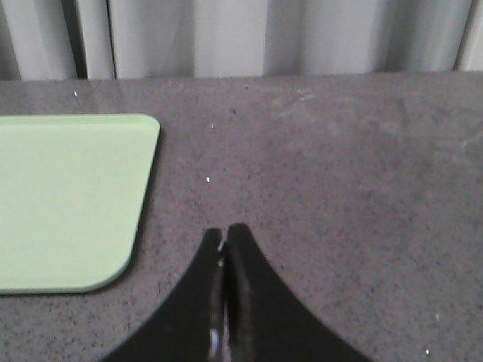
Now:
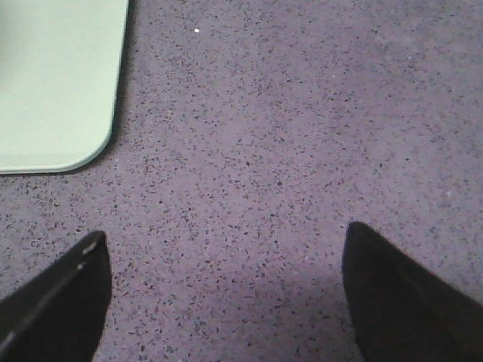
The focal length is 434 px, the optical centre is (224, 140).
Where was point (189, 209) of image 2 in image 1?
hidden
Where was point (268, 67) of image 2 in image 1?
[269, 207]
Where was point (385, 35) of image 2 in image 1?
[367, 184]
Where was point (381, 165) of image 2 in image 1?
[372, 290]
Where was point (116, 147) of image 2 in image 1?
[134, 272]
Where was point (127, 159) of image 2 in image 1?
[142, 282]
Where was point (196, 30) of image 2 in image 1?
[207, 179]
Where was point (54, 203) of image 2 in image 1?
[73, 320]
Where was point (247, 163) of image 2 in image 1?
hidden
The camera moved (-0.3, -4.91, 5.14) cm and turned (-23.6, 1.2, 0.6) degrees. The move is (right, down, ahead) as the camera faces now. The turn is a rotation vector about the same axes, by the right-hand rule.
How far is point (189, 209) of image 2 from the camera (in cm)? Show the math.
Match in image 1: hidden, so can't triangulate
Depth ≈ 29.3 cm
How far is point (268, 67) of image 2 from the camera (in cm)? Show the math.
Match in image 1: (269, 207)
Lens distortion: small
Without the rotation = (269, 207) rotated by (23.6, -1.2, -0.6) degrees = (260, 25)
Shift in y = 25 - 67 = -42 px
Pixels from centre = 25 - 140 = -115 px
Depth = (focal length * move down - pixels from centre * move ahead) / shift = (434 * (-4.91) - (-115) * 5.14) / (-42) = (-2130.94 - (-591.1)) / (-42) = -1539.84 / (-42) = 36.7 cm
